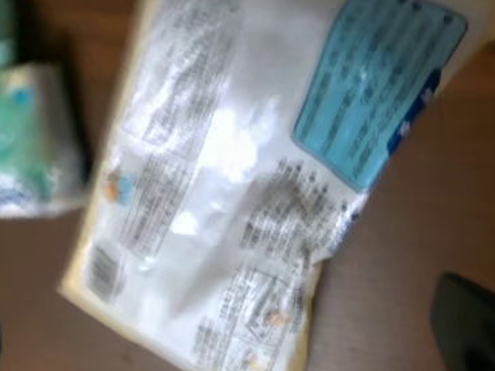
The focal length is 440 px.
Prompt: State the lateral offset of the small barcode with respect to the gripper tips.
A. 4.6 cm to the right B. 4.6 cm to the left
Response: B

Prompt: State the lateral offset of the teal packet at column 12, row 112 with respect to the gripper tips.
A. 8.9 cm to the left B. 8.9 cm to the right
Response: A

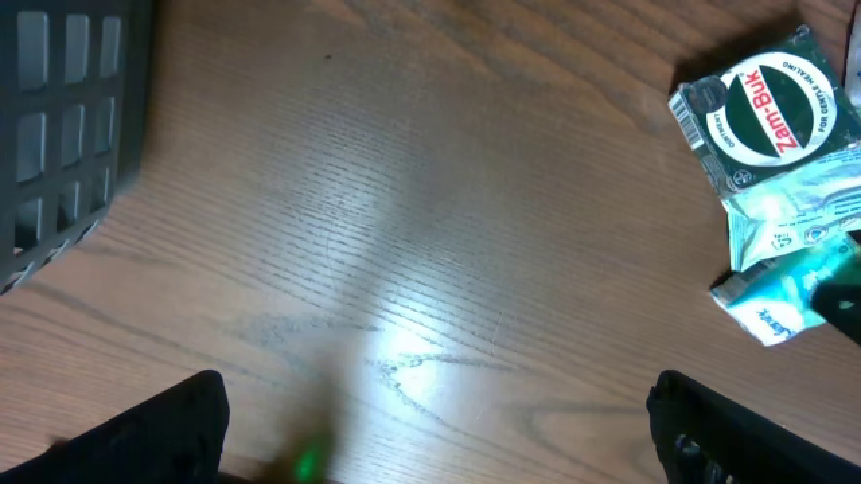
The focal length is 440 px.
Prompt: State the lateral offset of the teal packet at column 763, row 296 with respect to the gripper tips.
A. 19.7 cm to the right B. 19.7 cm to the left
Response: A

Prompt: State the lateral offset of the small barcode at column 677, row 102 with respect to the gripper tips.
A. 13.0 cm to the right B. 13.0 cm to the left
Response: A

